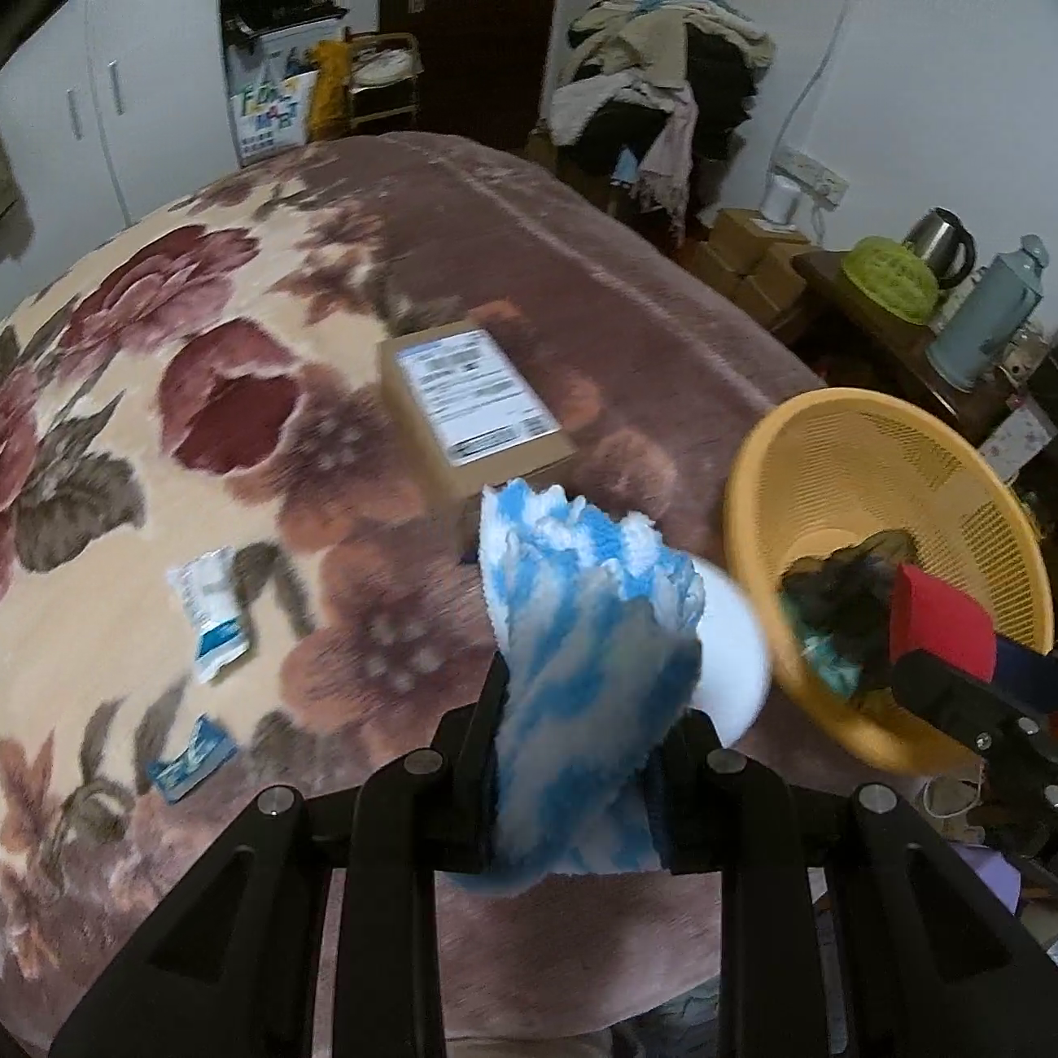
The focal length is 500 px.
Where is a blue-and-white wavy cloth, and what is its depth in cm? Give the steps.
Position in the image: (595, 611)
Opposite edges: (508, 685), (690, 695)
Span in the image = √((690 - 508)² + (695 - 685)²) = 182 px
Actual span ≈ 3.4 cm
Depth = focal length × actual span / span in the image = 500 × 3.4 / 182 = 9.3 cm
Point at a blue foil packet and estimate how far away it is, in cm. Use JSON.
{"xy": [211, 747], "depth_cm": 25.0}
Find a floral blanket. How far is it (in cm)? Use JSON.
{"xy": [179, 402], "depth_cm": 38.0}
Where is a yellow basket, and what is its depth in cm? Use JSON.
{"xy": [835, 468], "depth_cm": 36.6}
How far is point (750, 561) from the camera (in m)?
0.253
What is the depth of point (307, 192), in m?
0.584
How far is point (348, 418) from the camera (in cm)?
39.7
